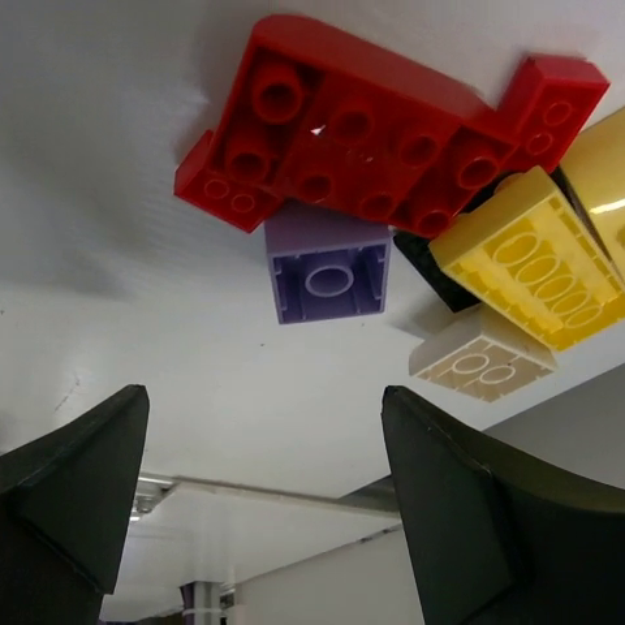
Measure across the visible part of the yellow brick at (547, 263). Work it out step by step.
Actual size ≈ 3.2 cm
Edge pixels: (490, 306), (589, 232)
Apparent size = √((589 − 490)² + (306 − 232)²) = 124 px
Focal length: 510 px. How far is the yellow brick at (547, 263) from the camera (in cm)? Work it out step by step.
Depth = focal length × actual size ÷ apparent size = 510 × 3.2 ÷ 124 = 13.2 cm
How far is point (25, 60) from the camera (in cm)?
10.7
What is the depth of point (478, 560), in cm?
8.1
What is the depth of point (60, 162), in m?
0.128
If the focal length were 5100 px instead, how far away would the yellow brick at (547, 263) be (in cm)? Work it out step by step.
Depth = focal length × actual size ÷ apparent size = 5100 × 3.2 ÷ 124 = 131.6 cm
